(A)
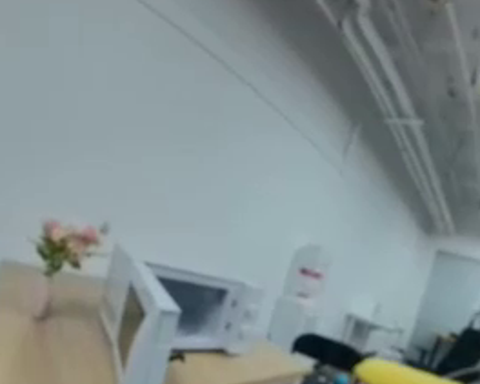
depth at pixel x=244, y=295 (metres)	0.8
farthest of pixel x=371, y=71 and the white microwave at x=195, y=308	pixel x=371, y=71
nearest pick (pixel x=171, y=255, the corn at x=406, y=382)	corn at x=406, y=382
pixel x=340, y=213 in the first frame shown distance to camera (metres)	2.6
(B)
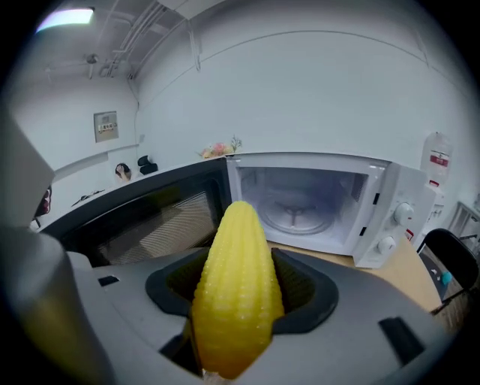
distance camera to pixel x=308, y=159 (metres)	0.2
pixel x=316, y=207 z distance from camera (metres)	0.4
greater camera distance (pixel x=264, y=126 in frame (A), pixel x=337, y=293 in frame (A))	pixel x=337, y=293 in frame (A)
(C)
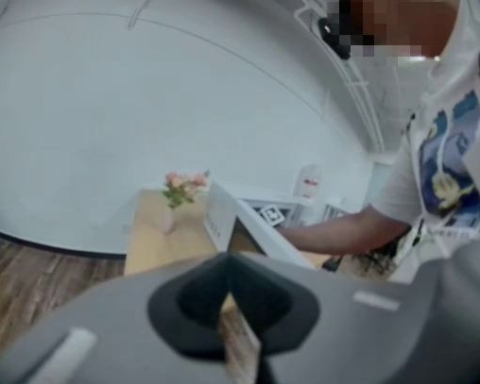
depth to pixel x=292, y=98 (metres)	1.5
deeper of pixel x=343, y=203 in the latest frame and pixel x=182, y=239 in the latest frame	pixel x=343, y=203 in the latest frame
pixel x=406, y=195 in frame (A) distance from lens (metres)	3.7
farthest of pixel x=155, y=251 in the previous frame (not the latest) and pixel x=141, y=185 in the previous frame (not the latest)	pixel x=155, y=251 in the previous frame (not the latest)
